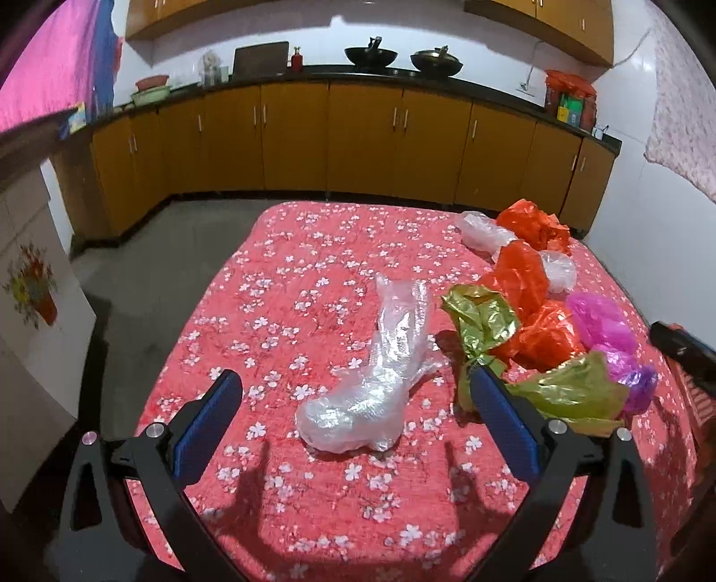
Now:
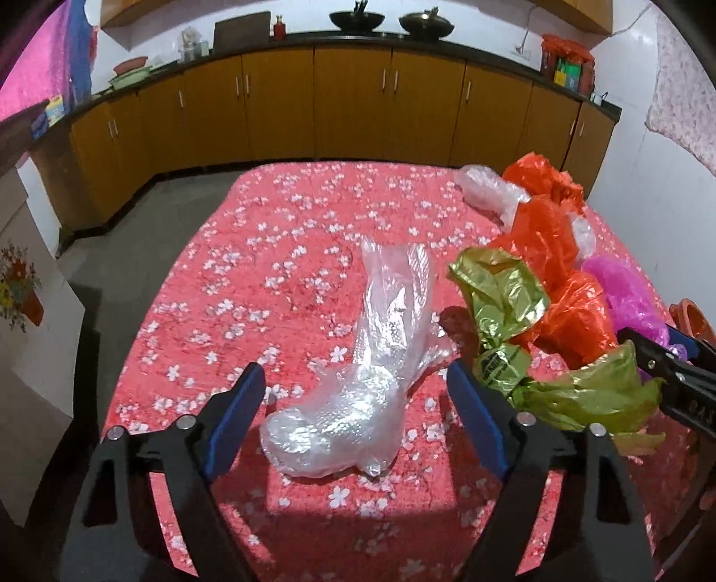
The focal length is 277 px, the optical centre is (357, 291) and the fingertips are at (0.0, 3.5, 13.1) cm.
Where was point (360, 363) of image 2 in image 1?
[374, 365]
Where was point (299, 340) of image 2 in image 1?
[323, 352]
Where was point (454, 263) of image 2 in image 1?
[445, 296]
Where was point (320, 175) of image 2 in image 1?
[338, 215]
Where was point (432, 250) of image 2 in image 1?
[432, 285]
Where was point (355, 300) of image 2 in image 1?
[368, 323]
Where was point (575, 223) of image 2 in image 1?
[557, 260]
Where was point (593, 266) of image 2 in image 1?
[575, 296]
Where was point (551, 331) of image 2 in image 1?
[529, 348]
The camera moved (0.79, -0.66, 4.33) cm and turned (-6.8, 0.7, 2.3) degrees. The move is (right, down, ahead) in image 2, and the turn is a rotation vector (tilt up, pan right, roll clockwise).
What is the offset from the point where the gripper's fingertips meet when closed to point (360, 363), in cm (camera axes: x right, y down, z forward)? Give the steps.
Same point in image 1: (374, 365)
Lens distortion: small
Without the rotation = (374, 365) rotated by (6.8, -0.7, -2.3) degrees = (372, 330)
Disparity in y = 330 - 363 = -33 px
Pixels from centre = 330 - 291 = 39 px
Depth = (focal length * move down - pixels from centre * move ahead) / disparity = (277 * (-0.66) - 39 * 4.33) / (-33) = (-182.82 - 168.87) / (-33) = -351.69 / (-33) = 10.7 cm
Right of the camera = (x - centre x) * depth / focal length = (360 - 357) * 10.7 / 277 = 0.1 cm
Down from the camera = (y - centre y) * depth / focal length = (363 - 291) * 10.7 / 277 = 2.8 cm
Offset = (right, down, depth) - fingertips = (0.1, 2.8, 10.7) - (0.0, 3.5, 13.1) = (0.1, -0.7, -2.4) cm
Between the fingers? maybe
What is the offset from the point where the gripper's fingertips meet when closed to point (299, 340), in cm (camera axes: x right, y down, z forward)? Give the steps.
Same point in image 1: (323, 352)
Lens distortion: small
Without the rotation = (323, 352) rotated by (6.8, -0.7, -2.3) degrees = (322, 320)
Disparity in x = 322 - 299 = 23 px
Pixels from centre = 322 - 357 = -35 px
Depth = (focal length * move right - pixels from centre * move ahead) / disparity = (277 * 0.79 - (-35) * 4.33) / 23 = (218.83 - (-151.55)) / 23 = 370.38 / 23 = 16.1 cm
Right of the camera = (x - centre x) * depth / focal length = (299 - 357) * 16.1 / 277 = -3.4 cm
Down from the camera = (y - centre y) * depth / focal length = (340 - 291) * 16.1 / 277 = 2.8 cm
Offset = (right, down, depth) - fingertips = (-3.4, 2.8, 16.1) - (0.0, 3.5, 13.1) = (-3.4, -0.7, 3.0) cm
Between the fingers? no
